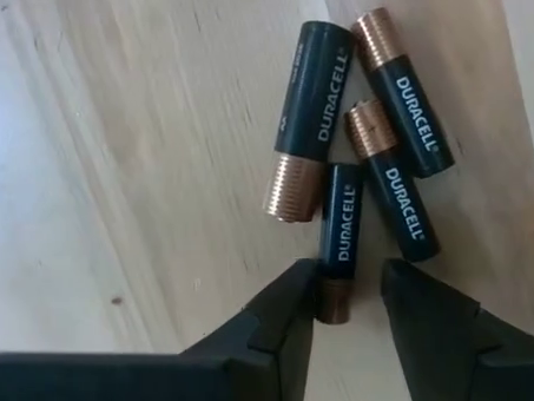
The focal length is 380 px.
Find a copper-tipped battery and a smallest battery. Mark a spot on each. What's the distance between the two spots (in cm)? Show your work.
Copper-tipped battery: at (393, 77), depth ≈ 9.1 cm
Smallest battery: at (343, 199), depth ≈ 9.7 cm
Gap across the image ≈ 3.1 cm
Depth gap = 9.7 - 9.1 = 0.6 cm
Distance = √(gap across the image² + depth gap²) = √(3.1² + 0.6²) = 3.2 cm
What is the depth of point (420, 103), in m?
0.09
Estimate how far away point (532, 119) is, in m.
0.10
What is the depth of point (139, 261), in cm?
11.3
